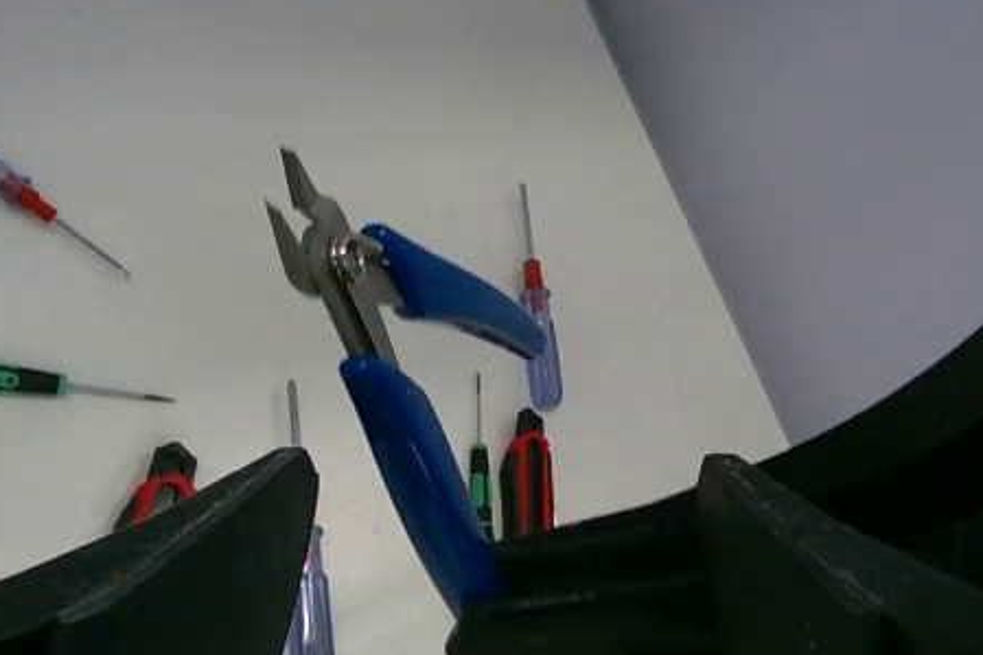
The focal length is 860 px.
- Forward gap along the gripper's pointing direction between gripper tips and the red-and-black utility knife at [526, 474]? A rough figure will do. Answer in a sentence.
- Projected onto the approach axis, the distance from the fingertips to the red-and-black utility knife at [526, 474] comes to 20 centimeters.
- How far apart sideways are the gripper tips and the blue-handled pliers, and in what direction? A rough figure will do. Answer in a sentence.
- The left/right gap between the gripper fingers and the blue-handled pliers measures 2 centimeters left.
